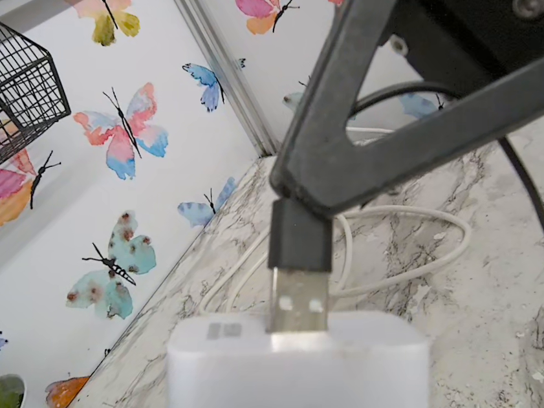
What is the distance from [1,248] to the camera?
52.7 centimetres

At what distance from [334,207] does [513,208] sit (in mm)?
422

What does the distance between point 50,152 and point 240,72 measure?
35.1 cm

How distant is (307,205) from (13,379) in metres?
0.441

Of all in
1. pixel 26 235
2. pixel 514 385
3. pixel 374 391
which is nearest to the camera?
pixel 374 391

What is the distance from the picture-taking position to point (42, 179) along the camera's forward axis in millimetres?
563

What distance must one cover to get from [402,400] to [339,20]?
2.59 inches

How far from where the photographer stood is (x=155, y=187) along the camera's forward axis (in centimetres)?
68.9

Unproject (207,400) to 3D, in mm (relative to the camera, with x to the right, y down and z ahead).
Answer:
(-10, 28, 67)

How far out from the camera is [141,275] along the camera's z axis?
2.179 feet

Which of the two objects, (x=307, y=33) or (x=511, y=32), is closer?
(x=511, y=32)

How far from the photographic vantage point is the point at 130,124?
2.159ft

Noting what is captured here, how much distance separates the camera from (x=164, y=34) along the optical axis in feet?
2.330

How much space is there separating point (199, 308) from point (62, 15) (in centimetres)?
40.6

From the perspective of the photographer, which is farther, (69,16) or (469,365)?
(69,16)

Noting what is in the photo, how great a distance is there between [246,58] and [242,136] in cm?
14.1

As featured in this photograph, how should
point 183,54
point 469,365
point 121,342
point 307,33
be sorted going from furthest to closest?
point 183,54 > point 307,33 > point 121,342 > point 469,365

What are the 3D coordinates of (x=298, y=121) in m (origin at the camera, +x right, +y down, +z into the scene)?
(0.005, -0.015, 0.085)

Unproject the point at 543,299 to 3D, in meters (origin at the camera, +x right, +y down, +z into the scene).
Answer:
(0.221, 0.073, 0.348)

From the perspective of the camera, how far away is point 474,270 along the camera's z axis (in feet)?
1.314

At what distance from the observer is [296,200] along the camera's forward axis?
0.084 m

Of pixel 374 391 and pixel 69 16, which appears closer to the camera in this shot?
pixel 374 391

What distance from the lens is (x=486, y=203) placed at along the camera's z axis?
45.8 cm
